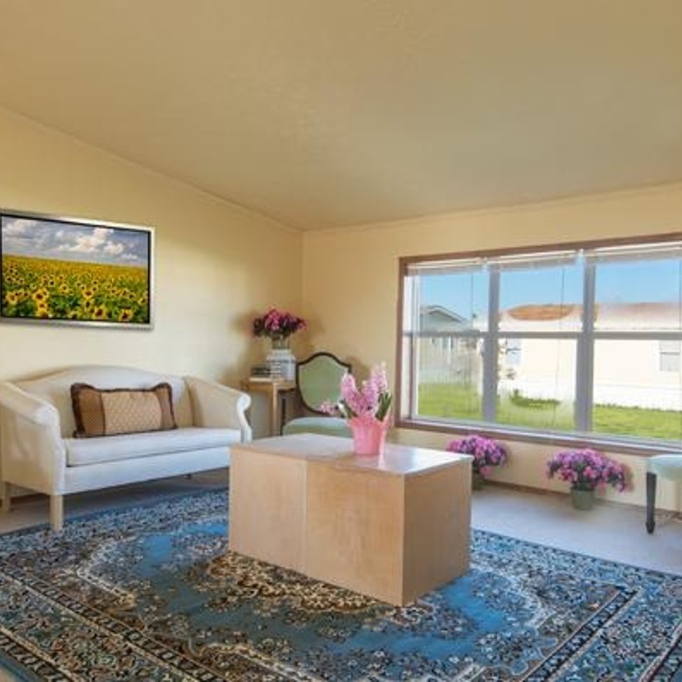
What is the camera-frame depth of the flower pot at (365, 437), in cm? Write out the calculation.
Edges: (347, 424), (389, 424)
Physical span across the view ≈ 19.6 cm
Span in pixels = 389 - 347 = 42 px
Focal length ≈ 680 px
Depth = focal length * physical span / span in pixels = 680 * 19.6 / 42 = 317.3 cm
